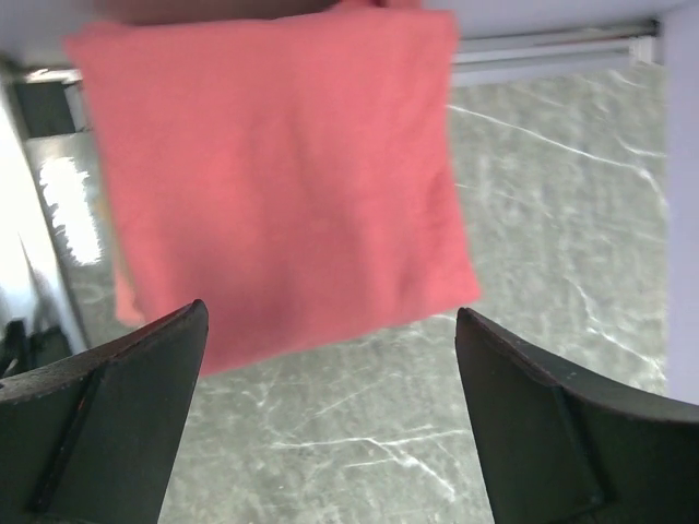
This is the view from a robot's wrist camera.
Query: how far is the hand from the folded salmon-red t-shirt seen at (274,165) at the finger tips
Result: approx 15 cm
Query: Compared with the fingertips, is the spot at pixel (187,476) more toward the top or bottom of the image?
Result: bottom
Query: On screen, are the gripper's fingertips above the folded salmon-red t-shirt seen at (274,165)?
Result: no
